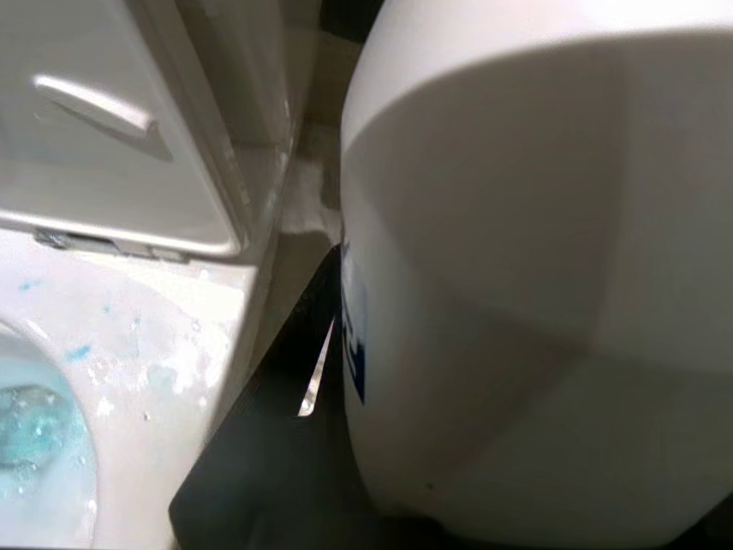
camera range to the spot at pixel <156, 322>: 41.0 centimeters.
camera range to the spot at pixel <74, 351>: 40.1 centimeters.
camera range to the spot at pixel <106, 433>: 39.1 centimeters.
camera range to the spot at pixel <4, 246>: 41.2 centimeters.
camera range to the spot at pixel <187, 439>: 39.6 centimeters.
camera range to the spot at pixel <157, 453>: 39.1 centimeters.
